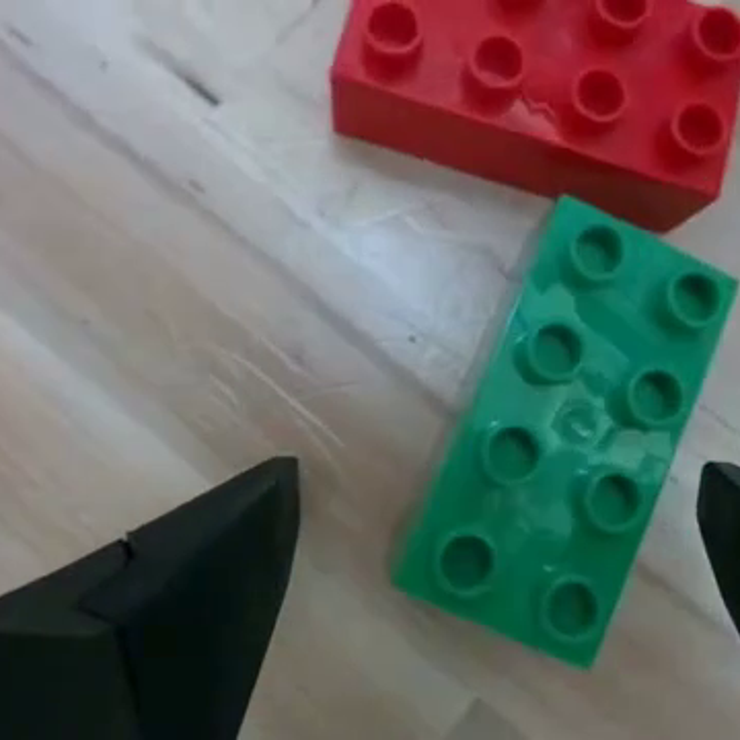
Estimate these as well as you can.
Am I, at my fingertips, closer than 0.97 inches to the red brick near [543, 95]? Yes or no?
No
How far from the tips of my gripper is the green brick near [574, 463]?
Approx. 2.1 centimeters
